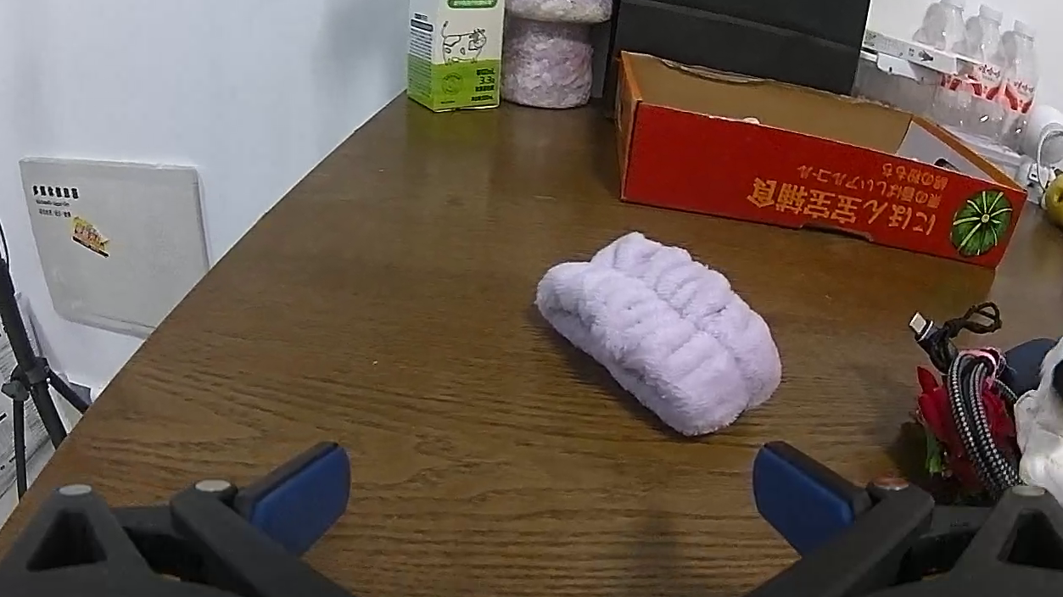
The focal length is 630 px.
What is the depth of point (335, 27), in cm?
70.0
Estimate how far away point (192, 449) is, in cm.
19.7
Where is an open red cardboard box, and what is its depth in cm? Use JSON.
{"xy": [811, 185], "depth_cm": 40.6}
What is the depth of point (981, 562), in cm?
6.4
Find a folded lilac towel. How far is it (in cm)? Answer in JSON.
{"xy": [662, 354], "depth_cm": 22.1}
